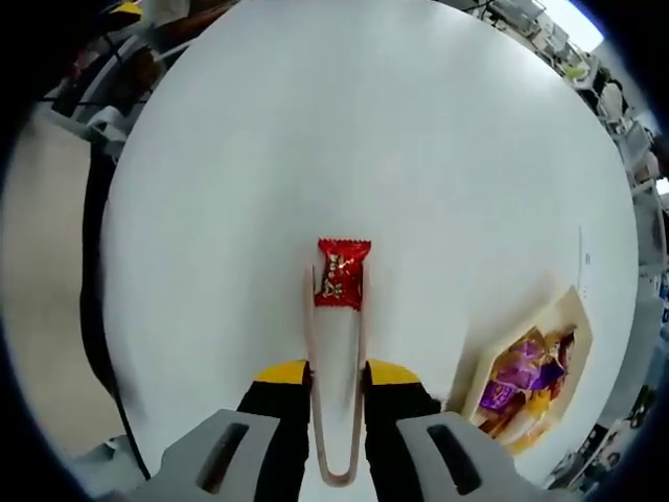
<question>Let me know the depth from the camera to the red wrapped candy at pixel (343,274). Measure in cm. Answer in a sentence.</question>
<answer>The range from the camera to the red wrapped candy at pixel (343,274) is 13.1 centimeters.</answer>
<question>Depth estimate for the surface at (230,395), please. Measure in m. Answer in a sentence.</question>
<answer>In camera coordinates, the surface at (230,395) has a depth of 0.134 meters.</answer>
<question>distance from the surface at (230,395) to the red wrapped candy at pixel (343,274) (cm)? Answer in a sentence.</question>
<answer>As the crow flies, the surface at (230,395) to the red wrapped candy at pixel (343,274) is 13.2 centimeters.</answer>
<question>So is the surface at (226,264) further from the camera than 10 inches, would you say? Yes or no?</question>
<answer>no</answer>
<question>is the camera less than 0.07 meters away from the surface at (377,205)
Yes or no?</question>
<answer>no</answer>
